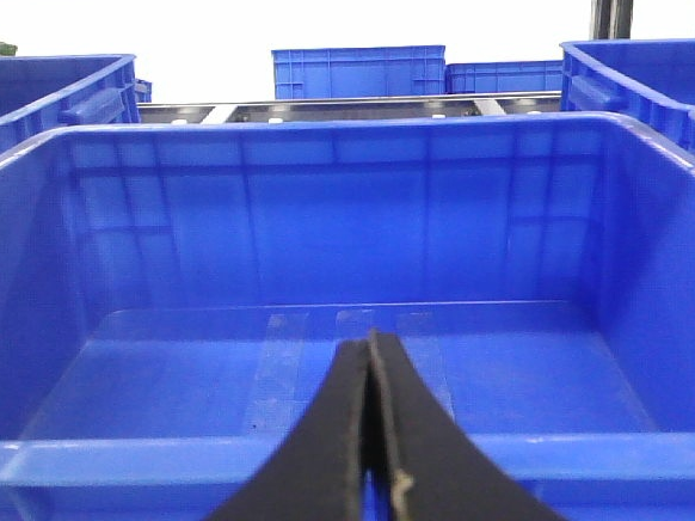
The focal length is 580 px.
### What's the forward offset of the blue box at (177, 275) from the fingertips along the tool axis, in millimetres? No need to be exact. Digits only.
329

### In order to align with the blue box at (177, 275), should the arm translate left or right?
left

